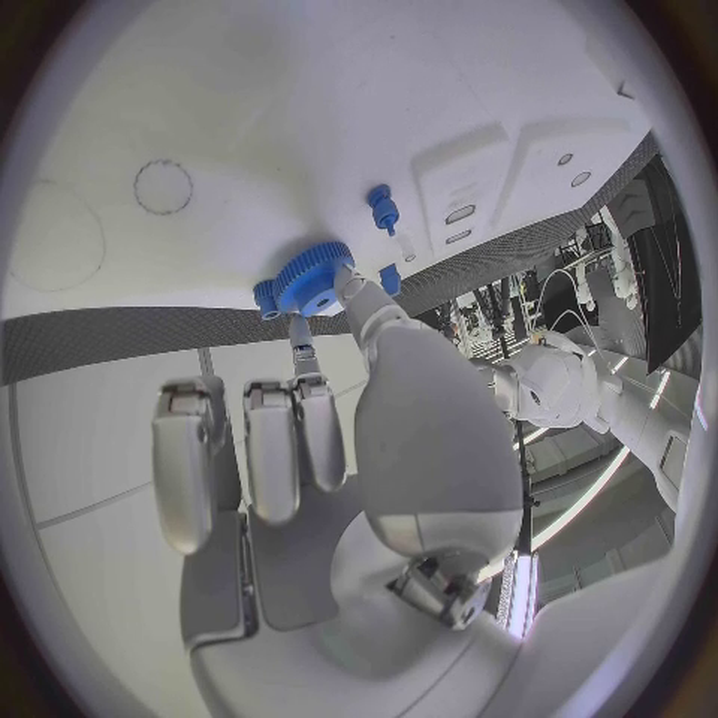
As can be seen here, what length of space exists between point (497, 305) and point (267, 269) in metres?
0.798

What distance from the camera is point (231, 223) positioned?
8.0 cm

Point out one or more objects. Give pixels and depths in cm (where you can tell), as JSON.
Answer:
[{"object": "blue gear", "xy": [311, 275]}, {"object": "small blue peg", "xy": [383, 204], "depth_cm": 9.5}]

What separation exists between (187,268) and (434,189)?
0.484ft

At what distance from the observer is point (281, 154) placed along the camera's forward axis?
0.197 feet

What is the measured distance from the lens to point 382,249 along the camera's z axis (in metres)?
0.162

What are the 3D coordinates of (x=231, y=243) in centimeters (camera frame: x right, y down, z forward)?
(-6.6, -5.1, 9.2)

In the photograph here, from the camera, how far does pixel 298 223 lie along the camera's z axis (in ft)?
0.334

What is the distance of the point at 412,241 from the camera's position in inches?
6.33

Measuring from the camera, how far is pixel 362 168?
0.259 ft

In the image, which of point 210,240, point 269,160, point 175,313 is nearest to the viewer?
point 269,160

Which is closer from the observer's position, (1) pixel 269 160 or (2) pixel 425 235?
(1) pixel 269 160

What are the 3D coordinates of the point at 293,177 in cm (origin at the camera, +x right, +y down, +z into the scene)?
(-2.5, -6.4, 7.2)

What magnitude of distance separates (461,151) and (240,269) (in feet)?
0.467

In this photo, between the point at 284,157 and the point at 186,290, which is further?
the point at 186,290

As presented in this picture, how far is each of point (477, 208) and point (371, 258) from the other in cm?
9.6

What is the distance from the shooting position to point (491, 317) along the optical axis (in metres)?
0.633

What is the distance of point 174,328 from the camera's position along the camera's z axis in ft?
0.487
